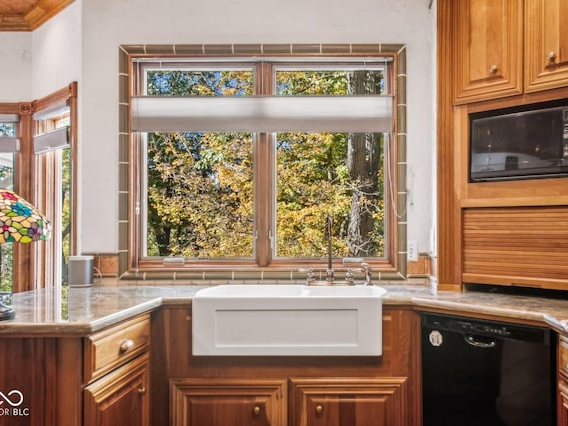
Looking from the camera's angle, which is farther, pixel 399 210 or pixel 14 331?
pixel 399 210

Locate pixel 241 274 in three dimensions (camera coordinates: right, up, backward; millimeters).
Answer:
(-239, -346, -2568)

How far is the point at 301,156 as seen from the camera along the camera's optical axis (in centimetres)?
268

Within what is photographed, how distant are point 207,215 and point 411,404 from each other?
148 centimetres

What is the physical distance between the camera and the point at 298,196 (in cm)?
268

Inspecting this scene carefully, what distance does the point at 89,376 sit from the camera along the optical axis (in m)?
1.50

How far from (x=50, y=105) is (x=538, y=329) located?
2.87 meters

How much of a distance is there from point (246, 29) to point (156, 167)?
95cm

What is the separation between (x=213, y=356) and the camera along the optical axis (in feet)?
6.70

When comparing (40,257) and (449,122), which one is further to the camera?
(40,257)

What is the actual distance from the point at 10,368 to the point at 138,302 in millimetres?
546

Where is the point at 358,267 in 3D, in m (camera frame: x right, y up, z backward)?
(0.43, -0.31, -2.59)

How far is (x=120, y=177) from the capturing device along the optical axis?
8.47 feet

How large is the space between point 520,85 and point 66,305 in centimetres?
214

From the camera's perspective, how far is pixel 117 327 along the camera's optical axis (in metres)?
1.70

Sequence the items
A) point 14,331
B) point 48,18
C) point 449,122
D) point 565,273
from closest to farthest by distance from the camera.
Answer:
1. point 14,331
2. point 565,273
3. point 449,122
4. point 48,18

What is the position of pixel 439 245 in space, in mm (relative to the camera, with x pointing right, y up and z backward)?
(773, -162, -2254)

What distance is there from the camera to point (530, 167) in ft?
6.44

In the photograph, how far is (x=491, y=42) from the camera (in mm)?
2099

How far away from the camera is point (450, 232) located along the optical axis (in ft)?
7.32

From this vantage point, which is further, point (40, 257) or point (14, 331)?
point (40, 257)

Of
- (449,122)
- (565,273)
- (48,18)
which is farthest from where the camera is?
(48,18)

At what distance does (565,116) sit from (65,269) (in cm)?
292
